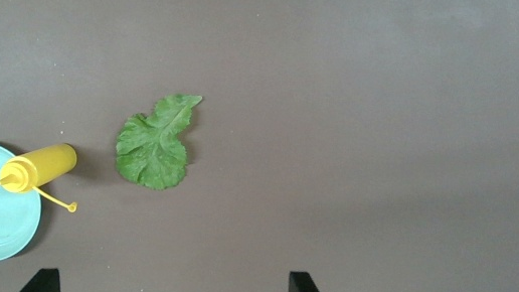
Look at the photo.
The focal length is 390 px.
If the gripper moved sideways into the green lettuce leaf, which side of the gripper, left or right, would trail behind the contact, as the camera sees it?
right
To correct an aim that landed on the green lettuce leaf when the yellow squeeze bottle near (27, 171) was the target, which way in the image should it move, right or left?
left
